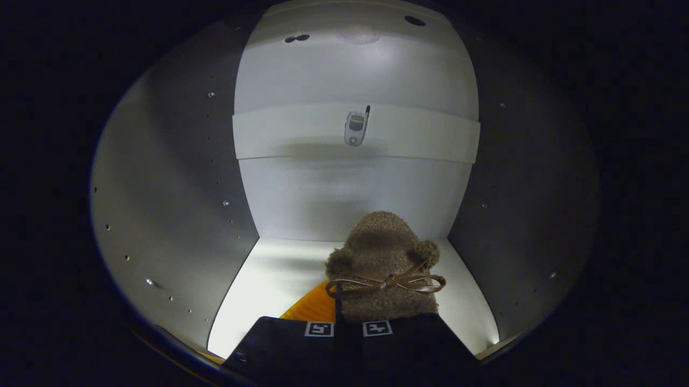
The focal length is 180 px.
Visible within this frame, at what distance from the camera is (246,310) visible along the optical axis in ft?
0.441

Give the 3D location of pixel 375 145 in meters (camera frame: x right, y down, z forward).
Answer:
(0.031, -0.074, 0.195)

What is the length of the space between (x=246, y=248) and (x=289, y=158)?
165mm

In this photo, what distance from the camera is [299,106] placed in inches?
6.72

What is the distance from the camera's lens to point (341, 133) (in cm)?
18.8

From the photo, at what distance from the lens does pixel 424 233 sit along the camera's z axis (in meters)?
0.267

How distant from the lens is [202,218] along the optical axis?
140 millimetres

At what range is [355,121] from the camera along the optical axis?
7.14 inches

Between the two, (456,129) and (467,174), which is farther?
(467,174)

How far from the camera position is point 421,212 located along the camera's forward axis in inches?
9.58

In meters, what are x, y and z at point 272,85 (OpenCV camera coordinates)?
(-0.092, -0.160, 0.153)

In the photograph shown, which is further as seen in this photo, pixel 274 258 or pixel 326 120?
pixel 274 258

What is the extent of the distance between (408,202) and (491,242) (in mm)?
134

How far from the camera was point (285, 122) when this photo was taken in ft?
0.588

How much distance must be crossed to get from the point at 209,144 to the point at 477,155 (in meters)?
0.341

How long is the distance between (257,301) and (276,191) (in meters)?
0.166

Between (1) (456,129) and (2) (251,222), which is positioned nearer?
(1) (456,129)
